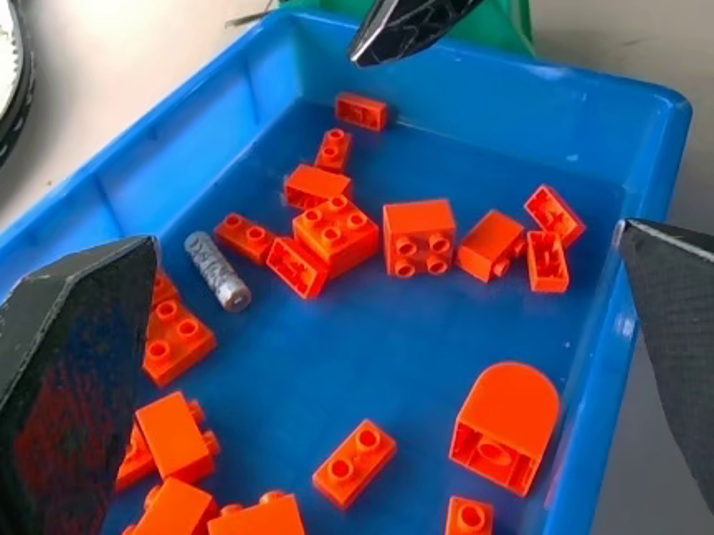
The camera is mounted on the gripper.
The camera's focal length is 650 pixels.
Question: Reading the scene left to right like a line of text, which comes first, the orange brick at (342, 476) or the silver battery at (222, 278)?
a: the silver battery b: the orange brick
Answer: a

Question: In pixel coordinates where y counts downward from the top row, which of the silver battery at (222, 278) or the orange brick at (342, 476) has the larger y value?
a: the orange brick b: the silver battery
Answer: a

